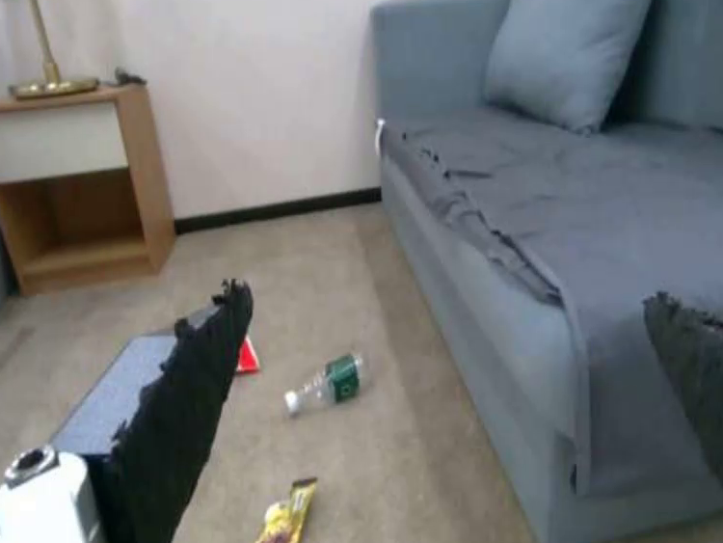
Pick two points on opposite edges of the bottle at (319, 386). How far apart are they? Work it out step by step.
Actual size ≈ 16.9 cm
Edges: (284, 398), (365, 371)
Apparent size = √((365 - 284)² + (398 - 371)²) = 85 px
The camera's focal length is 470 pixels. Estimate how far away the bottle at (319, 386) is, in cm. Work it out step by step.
Distance = focal length · actual size / apparent size = 470 · 16.9 / 85 = 93.4 cm
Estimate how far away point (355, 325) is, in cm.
120.9
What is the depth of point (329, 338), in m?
1.175
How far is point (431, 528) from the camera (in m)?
0.728
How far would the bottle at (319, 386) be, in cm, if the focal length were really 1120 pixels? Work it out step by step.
Distance = focal length · actual size / apparent size = 1120 · 16.9 / 85 = 222.7 cm
